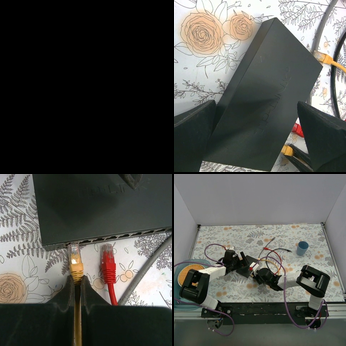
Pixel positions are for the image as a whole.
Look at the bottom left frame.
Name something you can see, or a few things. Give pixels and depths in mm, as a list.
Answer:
- yellow plug [74, 258]: 142 mm
- desk [4, 220]: 156 mm
- switch port [86, 241]: 151 mm

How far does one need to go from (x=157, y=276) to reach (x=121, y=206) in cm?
8.9

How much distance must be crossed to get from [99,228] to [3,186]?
0.127 m

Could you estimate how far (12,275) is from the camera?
0.485 feet

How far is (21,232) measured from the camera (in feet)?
0.513

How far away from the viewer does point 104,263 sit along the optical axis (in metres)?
0.151

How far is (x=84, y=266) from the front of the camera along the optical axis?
158 millimetres

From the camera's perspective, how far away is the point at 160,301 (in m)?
0.162

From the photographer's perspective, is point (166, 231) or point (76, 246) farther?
point (166, 231)

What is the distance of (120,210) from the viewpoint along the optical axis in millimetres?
147

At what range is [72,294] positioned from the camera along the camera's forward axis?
9.5cm

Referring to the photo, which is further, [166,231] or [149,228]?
[166,231]

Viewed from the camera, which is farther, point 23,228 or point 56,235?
point 23,228

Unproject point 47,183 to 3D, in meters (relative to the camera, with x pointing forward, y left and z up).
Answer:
(0.142, 0.039, 0.078)

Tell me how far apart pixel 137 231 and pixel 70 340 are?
119mm

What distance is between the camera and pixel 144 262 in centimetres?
16.7

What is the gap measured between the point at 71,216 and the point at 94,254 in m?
0.049

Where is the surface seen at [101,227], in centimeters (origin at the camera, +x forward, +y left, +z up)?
(14.1, -1.6, 3.2)
